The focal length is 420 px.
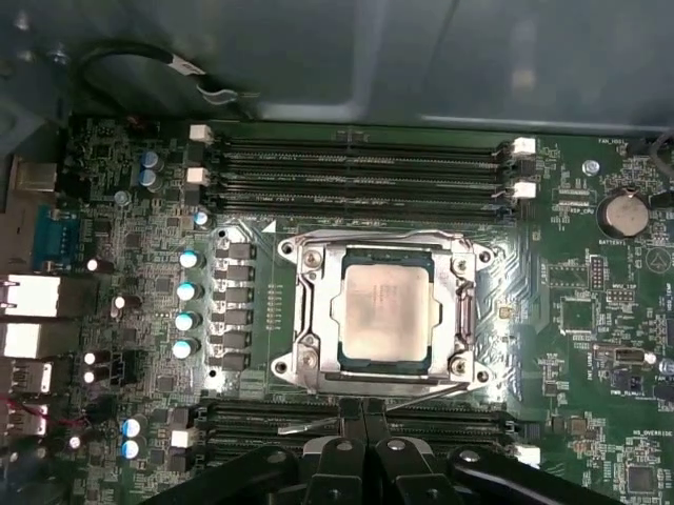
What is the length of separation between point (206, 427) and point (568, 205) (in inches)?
7.83

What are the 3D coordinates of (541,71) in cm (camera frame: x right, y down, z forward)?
(7.8, -7.0, 15.6)

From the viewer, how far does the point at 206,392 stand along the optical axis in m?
0.193

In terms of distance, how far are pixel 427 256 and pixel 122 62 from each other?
14.9 cm

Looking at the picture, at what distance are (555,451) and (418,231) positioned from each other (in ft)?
0.393

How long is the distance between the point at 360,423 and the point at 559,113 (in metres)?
0.162

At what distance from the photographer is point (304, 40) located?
14.8 cm

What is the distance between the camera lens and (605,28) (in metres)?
0.131

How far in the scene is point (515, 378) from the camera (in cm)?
19.4

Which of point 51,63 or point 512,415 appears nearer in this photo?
point 51,63

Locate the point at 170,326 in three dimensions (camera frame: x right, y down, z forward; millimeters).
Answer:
(-77, 33, 196)

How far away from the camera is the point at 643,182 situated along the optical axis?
203 mm

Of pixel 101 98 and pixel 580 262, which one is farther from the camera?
pixel 580 262

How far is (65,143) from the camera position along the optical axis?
7.98 inches

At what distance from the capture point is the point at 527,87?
6.64 inches

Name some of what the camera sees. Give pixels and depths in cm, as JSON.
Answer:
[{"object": "cpu cover", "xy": [313, 317], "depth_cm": 19.2}]

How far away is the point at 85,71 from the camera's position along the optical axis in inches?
6.14

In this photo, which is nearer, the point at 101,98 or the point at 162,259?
the point at 101,98
